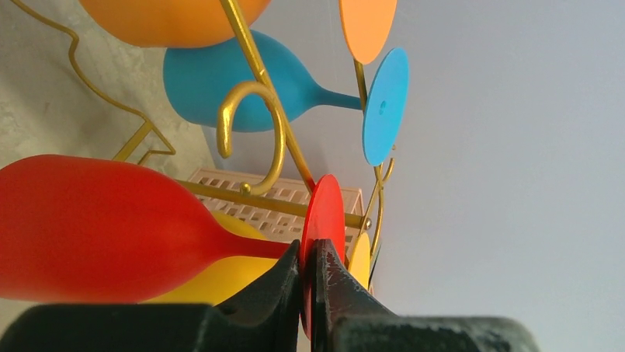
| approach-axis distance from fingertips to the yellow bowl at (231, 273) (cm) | 2.9 |
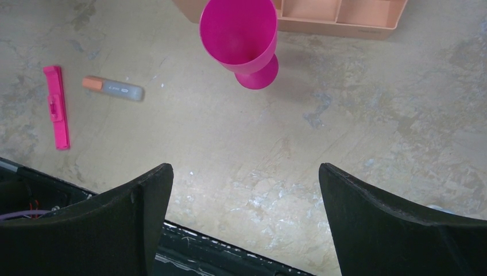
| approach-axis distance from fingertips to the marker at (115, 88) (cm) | 27.2 |
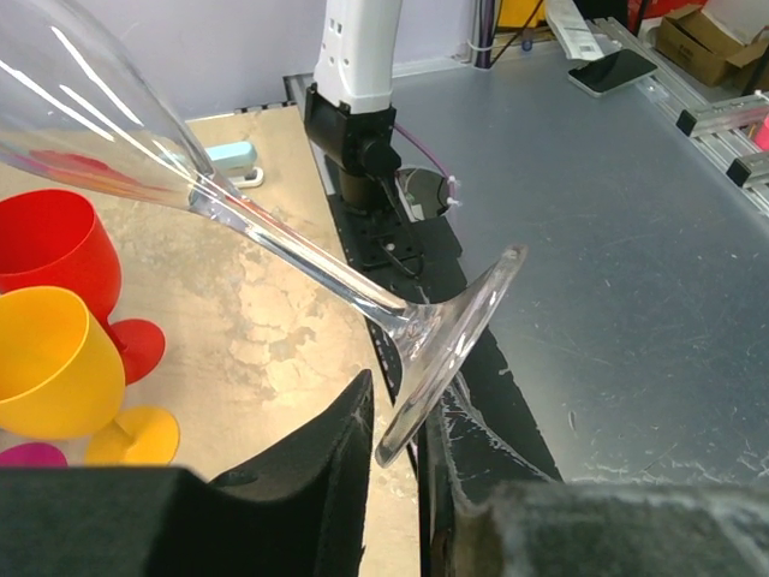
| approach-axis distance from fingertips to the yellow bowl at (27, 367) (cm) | 12.0 |
